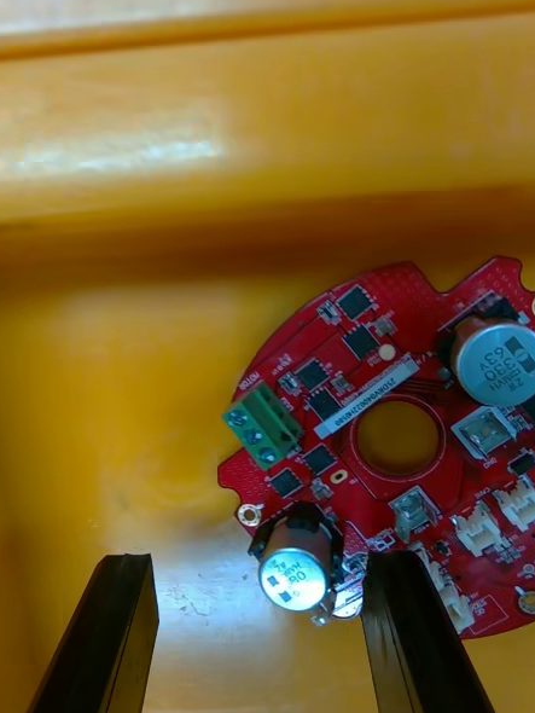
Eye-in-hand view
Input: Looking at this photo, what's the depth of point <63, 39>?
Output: about 99 millimetres
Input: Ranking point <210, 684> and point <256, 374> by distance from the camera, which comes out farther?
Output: point <210, 684>
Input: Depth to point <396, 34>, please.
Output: about 96 millimetres
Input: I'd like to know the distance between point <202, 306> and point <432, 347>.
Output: about 54 millimetres
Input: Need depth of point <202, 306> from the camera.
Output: about 113 millimetres
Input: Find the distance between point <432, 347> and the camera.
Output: about 105 millimetres
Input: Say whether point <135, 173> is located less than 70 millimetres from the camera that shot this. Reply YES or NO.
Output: NO
